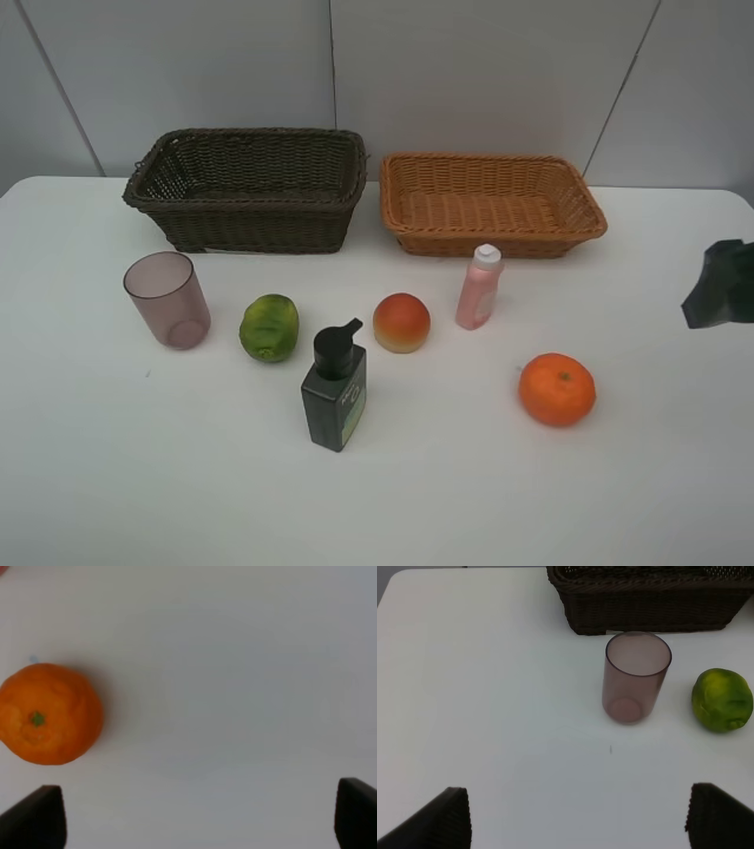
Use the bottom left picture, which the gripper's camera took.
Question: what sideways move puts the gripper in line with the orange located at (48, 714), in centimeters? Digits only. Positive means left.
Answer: 9.8

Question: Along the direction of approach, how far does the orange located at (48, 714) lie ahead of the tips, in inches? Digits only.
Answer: 4.8

